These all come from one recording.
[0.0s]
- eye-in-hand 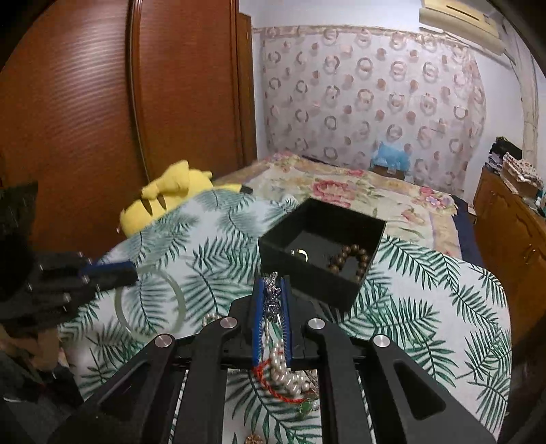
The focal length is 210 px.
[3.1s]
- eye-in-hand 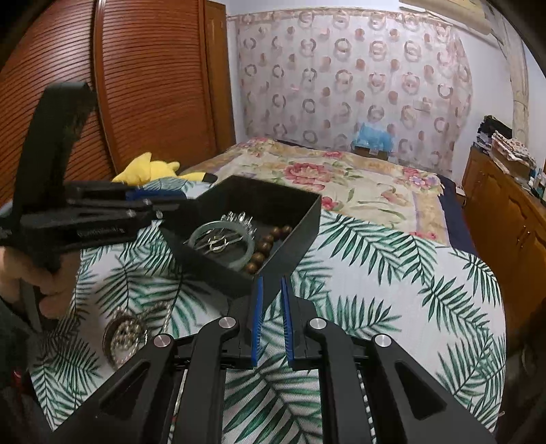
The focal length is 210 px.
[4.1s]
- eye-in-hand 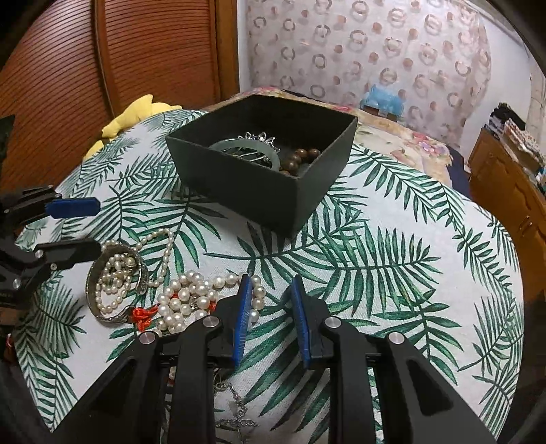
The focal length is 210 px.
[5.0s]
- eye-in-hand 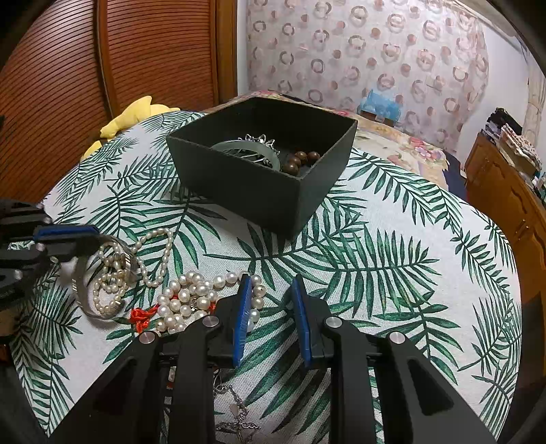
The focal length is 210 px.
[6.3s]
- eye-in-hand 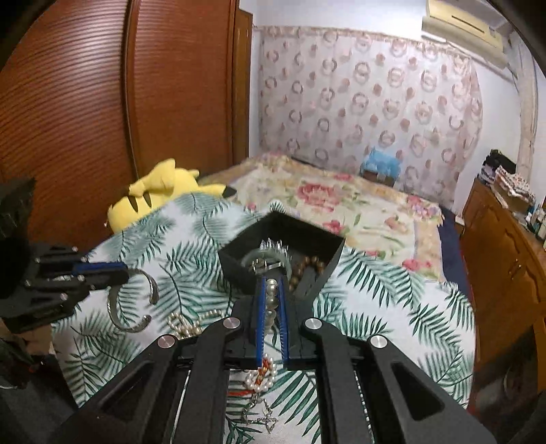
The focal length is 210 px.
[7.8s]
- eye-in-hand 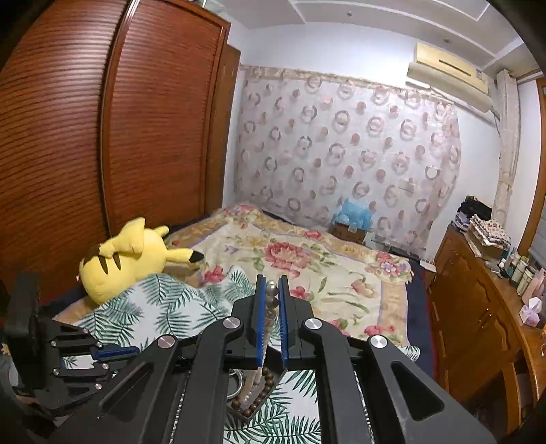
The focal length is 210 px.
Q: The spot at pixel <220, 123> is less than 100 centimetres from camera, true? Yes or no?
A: no
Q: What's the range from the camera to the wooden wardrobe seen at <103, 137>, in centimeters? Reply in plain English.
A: Depth: 61.8 centimetres.
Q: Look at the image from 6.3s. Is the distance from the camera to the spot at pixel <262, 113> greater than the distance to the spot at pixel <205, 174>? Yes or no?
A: yes
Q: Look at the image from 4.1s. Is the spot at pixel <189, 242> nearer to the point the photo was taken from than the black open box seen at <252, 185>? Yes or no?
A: no
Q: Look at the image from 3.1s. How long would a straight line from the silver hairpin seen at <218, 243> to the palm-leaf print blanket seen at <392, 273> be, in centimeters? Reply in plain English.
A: Looks like 20.3 centimetres.
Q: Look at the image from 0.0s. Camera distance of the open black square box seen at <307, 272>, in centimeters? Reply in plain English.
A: Its depth is about 22.3 centimetres.
